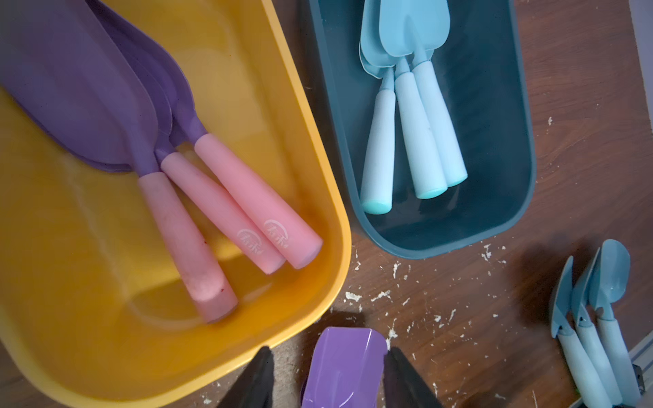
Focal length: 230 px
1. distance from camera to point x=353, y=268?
~210 mm
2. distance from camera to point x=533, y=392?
~279 mm
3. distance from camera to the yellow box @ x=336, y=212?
~138 mm
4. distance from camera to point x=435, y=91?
~203 mm
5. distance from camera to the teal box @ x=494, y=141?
~212 mm
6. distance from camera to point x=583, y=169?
~314 mm
